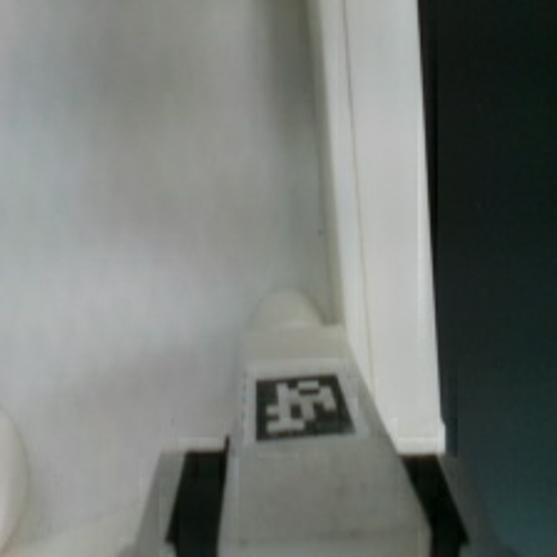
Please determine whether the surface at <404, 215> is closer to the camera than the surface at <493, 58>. yes
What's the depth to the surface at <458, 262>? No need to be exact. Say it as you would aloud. fifteen centimetres
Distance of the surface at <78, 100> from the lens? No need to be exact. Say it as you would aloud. thirteen centimetres
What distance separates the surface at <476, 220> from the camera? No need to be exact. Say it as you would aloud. fifteen centimetres
